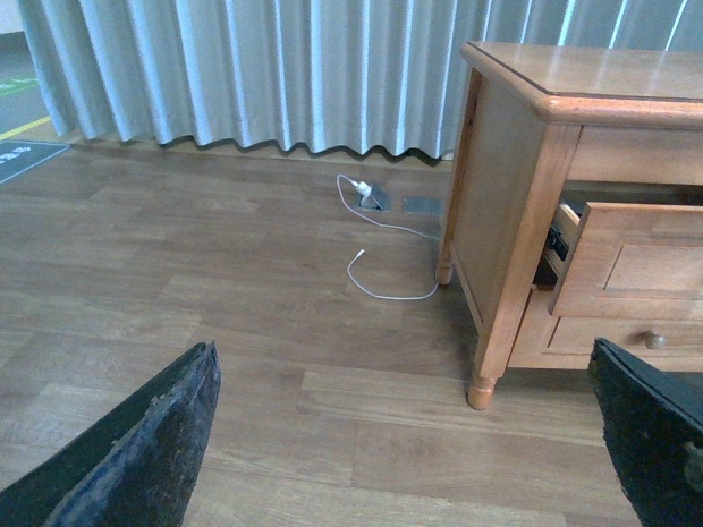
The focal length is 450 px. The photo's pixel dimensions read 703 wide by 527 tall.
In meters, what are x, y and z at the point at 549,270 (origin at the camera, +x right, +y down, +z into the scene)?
(0.253, 0.009, 0.576)

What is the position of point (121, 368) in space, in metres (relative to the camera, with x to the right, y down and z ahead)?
(-0.413, 0.189, 0.805)

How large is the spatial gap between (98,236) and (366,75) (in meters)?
0.95

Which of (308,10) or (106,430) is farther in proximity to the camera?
(308,10)

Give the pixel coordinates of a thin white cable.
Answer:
(361, 253)

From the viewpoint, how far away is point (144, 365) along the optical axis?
81.5cm

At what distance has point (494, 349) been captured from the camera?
0.66 metres

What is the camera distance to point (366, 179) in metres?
1.54

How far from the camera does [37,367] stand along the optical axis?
0.80m

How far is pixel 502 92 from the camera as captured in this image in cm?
61.2

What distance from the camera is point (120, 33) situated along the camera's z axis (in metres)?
1.50

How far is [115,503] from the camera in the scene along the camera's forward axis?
6.7 cm

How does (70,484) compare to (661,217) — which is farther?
(661,217)

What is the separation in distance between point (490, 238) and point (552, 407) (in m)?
0.32

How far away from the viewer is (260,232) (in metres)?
1.22

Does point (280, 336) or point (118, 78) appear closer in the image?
point (280, 336)

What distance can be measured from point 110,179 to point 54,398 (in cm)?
92.6

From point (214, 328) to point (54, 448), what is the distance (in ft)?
1.07
